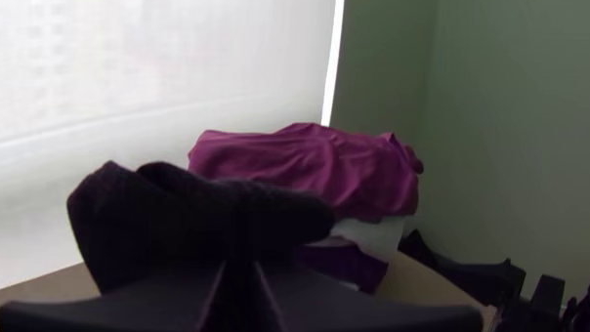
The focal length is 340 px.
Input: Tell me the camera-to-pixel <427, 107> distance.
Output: approximately 5.6 feet
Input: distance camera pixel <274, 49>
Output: approximately 2.5 feet
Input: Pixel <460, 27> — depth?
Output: approximately 4.8 feet
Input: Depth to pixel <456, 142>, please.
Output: approximately 5.3 feet
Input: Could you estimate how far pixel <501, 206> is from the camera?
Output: approximately 5.0 feet
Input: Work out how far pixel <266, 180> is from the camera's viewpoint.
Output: approximately 1.4 feet
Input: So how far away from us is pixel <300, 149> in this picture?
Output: approximately 1.5 feet
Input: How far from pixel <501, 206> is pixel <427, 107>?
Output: approximately 2.2 feet
